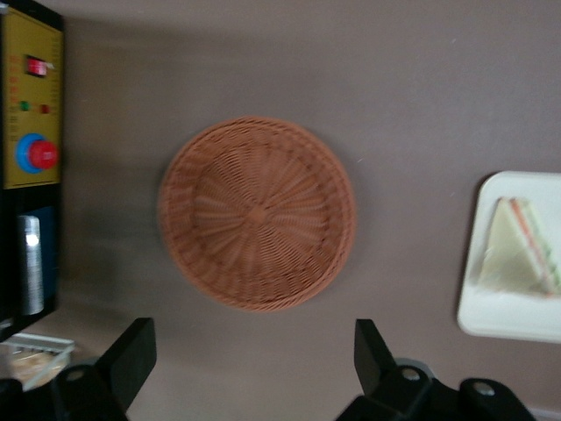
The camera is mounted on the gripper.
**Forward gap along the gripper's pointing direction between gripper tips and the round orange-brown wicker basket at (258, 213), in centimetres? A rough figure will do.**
38

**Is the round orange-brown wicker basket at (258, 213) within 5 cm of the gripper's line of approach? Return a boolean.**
True

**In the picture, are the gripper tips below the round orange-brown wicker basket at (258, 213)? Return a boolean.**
True

